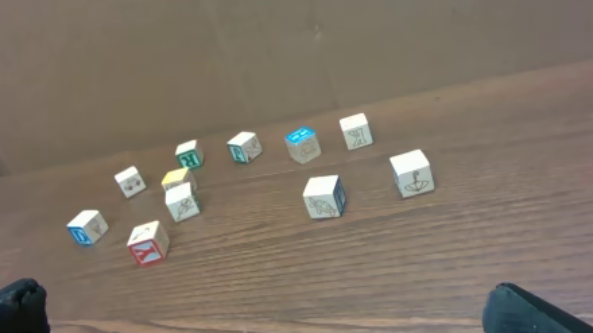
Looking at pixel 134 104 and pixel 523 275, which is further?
pixel 134 104

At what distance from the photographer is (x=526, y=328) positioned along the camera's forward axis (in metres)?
0.083

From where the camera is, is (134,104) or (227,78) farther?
(134,104)

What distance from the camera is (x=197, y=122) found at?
724 millimetres

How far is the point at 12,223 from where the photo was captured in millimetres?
670

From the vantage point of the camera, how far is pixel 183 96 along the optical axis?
2.301 feet

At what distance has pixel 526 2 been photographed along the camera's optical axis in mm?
509

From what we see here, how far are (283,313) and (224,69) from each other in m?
0.420

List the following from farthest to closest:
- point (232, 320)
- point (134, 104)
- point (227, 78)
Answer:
point (134, 104) → point (227, 78) → point (232, 320)

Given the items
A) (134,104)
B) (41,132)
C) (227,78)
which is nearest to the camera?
(227,78)

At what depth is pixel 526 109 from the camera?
474 mm

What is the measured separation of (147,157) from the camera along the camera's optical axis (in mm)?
725

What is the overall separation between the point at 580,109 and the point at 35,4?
76.9 cm

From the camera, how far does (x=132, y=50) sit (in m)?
0.677

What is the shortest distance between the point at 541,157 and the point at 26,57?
797 mm

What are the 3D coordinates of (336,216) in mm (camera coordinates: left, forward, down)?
(-37, 421, 47)

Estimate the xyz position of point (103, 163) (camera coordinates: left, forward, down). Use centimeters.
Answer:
(34.7, 76.8, -0.5)

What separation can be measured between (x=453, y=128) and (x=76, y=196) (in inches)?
22.17

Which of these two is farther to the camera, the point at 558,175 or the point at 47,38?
the point at 47,38

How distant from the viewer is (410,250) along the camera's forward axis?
14.02 inches

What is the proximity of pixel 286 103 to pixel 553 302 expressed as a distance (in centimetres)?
45.6

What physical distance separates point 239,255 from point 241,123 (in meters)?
0.324

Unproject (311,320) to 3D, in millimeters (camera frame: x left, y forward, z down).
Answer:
(-11, 327, 112)
